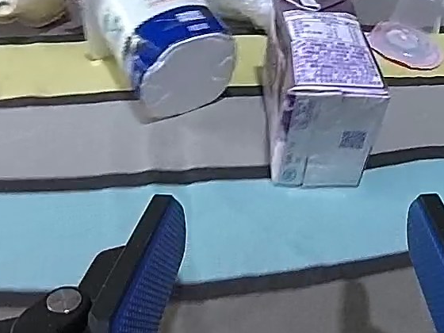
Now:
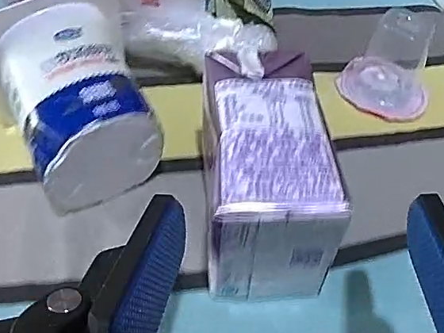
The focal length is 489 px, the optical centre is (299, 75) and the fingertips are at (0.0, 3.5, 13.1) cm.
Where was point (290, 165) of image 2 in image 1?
[343, 63]
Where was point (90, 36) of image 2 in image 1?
out of view
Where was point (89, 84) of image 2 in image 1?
[183, 11]
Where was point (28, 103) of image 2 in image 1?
[130, 26]
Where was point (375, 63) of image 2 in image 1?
[398, 27]
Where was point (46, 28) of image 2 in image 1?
out of view
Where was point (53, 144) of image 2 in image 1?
[153, 53]
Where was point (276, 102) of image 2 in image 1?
[331, 24]
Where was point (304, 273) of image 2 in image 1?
[349, 157]
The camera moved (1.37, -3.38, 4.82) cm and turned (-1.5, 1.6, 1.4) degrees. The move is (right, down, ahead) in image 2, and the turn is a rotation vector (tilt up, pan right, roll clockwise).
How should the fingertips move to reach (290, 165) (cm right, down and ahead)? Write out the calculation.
In image 1: (343, 63)
Lens distortion: small
With the camera's turn undone = (343, 63) rotated by (1.5, -1.6, -1.4) degrees = (329, 49)
Disparity in y = 49 - 165 = -116 px
Pixels from centre = 49 - 75 = -26 px
Depth = (focal length * move down - pixels from centre * move ahead) / disparity = (489 * (-3.38) - (-26) * 4.82) / (-116) = (-1652.82 - (-125.32)) / (-116) = -1527.5 / (-116) = 13.2 cm
Right of the camera = (x - centre x) * depth / focal length = (290 - 299) * 13.2 / 489 = -0.2 cm
Down from the camera = (y - centre y) * depth / focal length = (165 - 75) * 13.2 / 489 = 2.4 cm
Offset = (right, down, depth) - fingertips = (-0.2, 2.4, 13.2) - (0.0, 3.5, 13.1) = (-0.2, -1.1, 0.1) cm
Between the fingers? maybe
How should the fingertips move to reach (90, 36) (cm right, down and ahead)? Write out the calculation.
In image 1: out of view, so can't triangulate
Depth by eye ~ 16.6 cm
Right of the camera ~ -7.6 cm
Down from the camera ~ -1.4 cm
Offset = (right, down, depth) - fingertips = (-7.6, -1.4, 16.6) - (0.0, 3.5, 13.1) = (-7.6, -4.9, 3.5) cm
Between the fingers? no
